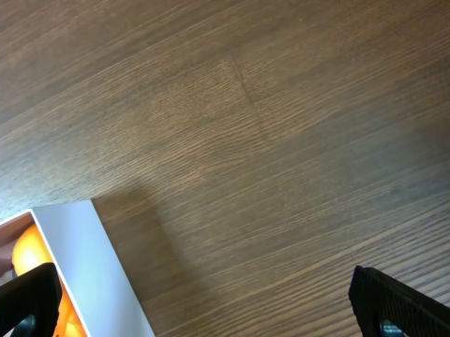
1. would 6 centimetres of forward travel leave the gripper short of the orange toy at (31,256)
yes
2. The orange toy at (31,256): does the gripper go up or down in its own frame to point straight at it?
down
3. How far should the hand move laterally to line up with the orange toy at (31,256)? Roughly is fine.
left: 15 centimetres
